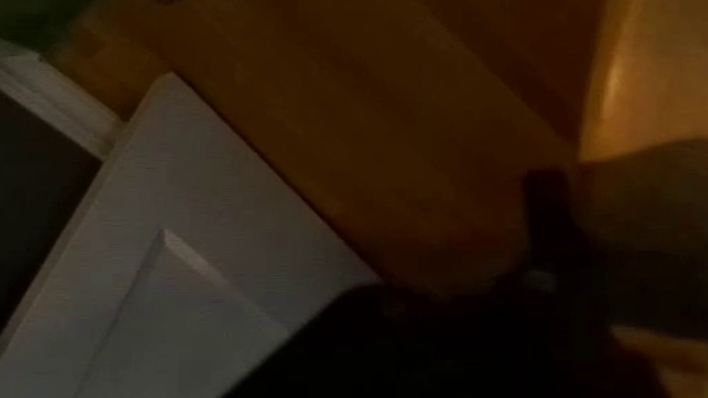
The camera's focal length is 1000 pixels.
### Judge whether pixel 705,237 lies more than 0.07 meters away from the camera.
yes

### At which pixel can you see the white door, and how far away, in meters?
136,376, 1.3 meters

